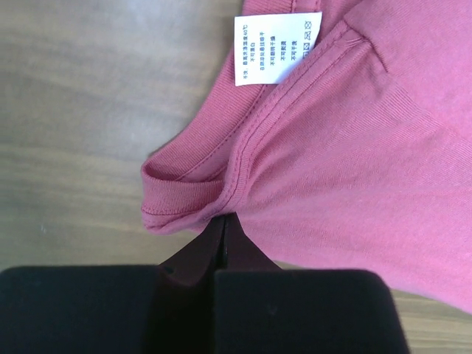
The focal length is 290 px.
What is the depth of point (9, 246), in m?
0.162
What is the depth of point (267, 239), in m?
0.157
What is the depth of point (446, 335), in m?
0.202
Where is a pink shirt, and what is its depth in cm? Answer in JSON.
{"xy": [341, 162], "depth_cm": 13.5}
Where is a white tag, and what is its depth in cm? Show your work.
Position in the image: (273, 43)
Endpoints: (234, 50), (312, 47)
Size in the image = √((312 - 234)² + (50 - 47)²) = 78 px
Physical size ≈ 3.1 cm
Distance = focal length · physical size / size in the image = 290 · 3.1 / 78 = 11.5 cm
